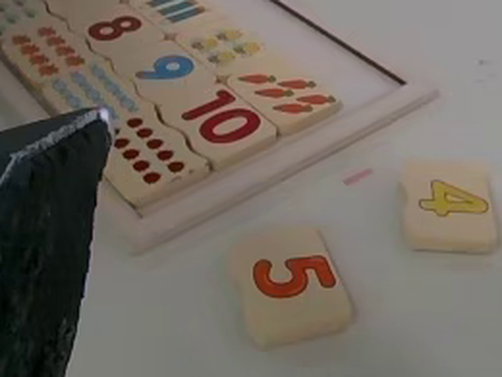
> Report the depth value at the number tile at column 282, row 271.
20.7 cm
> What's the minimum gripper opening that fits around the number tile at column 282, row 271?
2.8 cm
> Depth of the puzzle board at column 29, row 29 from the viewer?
29.8 cm
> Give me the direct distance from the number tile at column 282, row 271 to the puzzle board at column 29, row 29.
15.5 cm
